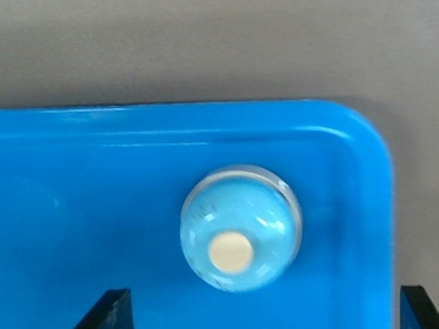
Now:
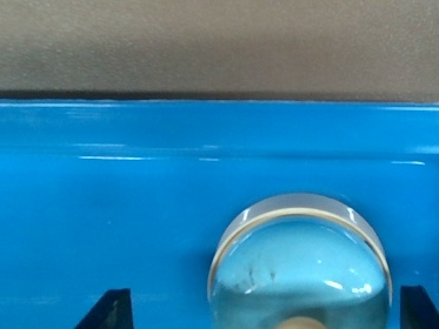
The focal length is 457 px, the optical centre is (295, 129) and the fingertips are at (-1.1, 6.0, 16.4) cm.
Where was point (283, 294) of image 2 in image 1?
[222, 220]
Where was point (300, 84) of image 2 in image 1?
[234, 92]
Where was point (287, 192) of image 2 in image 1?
[231, 163]
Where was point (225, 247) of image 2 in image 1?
[189, 199]
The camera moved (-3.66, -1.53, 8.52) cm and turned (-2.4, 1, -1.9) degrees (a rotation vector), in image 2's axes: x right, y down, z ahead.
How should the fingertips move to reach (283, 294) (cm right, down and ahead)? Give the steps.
In image 1: (222, 220)
Lens distortion: small
Without the rotation = (222, 220) rotated by (2.4, -1, 1.9) degrees = (212, 198)
Shift in y = 198 − 294 = -96 px
Pixels from centre = 198 − 129 = 69 px
Depth = (focal length × move down − pixels from centre × move ahead) / shift = (457 × (-1.53) − 69 × 8.52) / (-96) = (-699.21 − 587.88) / (-96) = -1287.09 / (-96) = 13.4 cm
Right of the camera = (x − centre x) × depth / focal length = (283 − 295) × 13.4 / 457 = -0.4 cm
Down from the camera = (y − centre y) × depth / focal length = (294 − 129) × 13.4 / 457 = 4.8 cm
Offset = (right, down, depth) − fingertips = (-0.4, 4.8, 13.4) − (-1.1, 6.0, 16.4) = (0.7, -1.2, -3.0) cm
Is that point where the fingertips would close? maybe
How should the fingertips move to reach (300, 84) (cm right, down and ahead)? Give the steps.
In image 1: (234, 92)
Lens distortion: small
Without the rotation = (234, 92) rotated by (2.4, -1, 1.9) degrees = (227, 70)
Shift in x = 227 − 300 = -73 px
Pixels from centre = 227 − 295 = -68 px
Depth = (focal length × move right − pixels from centre × move ahead) / shift = (457 × (-3.66) − (-68) × 8.52) / (-73) = (-1672.62 − (-579.36)) / (-73) = -1093.26 / (-73) = 15.0 cm
Right of the camera = (x − centre x) × depth / focal length = (300 − 295) × 15.0 / 457 = 0.2 cm
Down from the camera = (y − centre y) × depth / focal length = (84 − 129) × 15.0 / 457 = -1.5 cm
Offset = (right, down, depth) − fingertips = (0.2, -1.5, 15.0) − (-1.1, 6.0, 16.4) = (1.3, -7.5, -1.4) cm
Is that point where the fingertips would close? no
